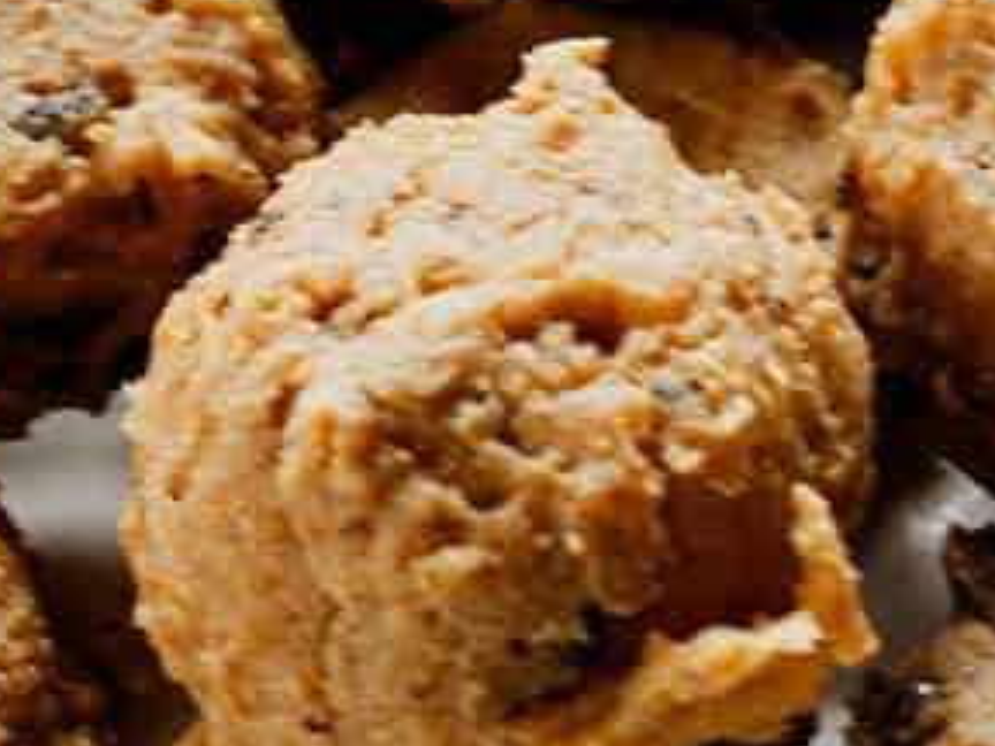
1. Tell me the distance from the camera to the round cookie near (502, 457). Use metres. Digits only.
0.307
